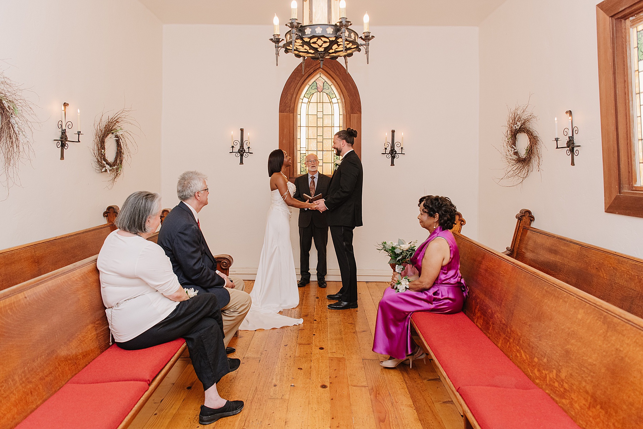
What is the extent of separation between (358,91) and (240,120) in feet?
6.09

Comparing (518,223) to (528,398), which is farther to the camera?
(518,223)

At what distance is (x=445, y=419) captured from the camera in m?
2.68

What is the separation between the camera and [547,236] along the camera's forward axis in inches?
146

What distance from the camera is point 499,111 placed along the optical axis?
223 inches

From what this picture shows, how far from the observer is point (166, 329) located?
2568mm

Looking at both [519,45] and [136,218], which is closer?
[136,218]

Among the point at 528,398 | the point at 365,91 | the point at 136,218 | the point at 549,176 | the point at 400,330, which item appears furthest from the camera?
the point at 365,91

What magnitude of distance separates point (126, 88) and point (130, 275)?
3718 millimetres

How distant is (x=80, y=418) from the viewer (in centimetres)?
177

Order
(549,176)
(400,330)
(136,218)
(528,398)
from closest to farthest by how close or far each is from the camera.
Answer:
1. (528,398)
2. (136,218)
3. (400,330)
4. (549,176)

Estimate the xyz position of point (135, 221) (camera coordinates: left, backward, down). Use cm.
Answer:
(108, -245, 4)

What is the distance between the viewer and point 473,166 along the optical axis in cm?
646

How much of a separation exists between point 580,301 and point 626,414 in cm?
54

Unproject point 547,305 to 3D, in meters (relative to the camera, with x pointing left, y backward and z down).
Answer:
(-1.19, -2.22, 0.48)

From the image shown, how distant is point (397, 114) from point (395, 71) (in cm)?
66

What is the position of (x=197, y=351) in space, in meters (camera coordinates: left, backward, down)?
(0.80, -2.70, 0.88)

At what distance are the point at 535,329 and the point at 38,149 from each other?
404 cm

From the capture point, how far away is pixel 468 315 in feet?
11.0

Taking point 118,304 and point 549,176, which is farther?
point 549,176

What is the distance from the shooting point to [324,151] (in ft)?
21.9

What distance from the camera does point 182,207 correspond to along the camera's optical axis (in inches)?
127

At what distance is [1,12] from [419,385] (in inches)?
166
